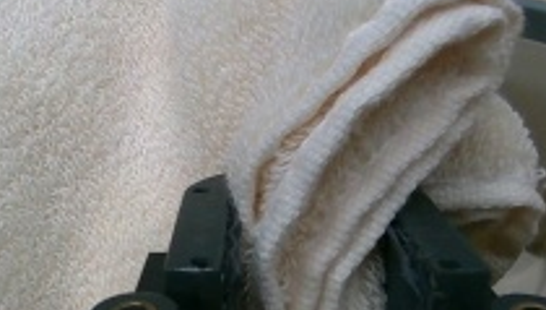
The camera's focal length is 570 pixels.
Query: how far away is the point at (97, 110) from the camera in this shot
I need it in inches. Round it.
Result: 4 inches
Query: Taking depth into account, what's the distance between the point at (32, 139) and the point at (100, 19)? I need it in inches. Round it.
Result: 1 inch
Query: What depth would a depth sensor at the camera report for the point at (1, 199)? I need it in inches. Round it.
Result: 4 inches
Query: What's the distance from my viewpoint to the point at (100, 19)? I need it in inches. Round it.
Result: 4 inches
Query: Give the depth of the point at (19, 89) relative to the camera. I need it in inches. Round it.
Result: 4 inches
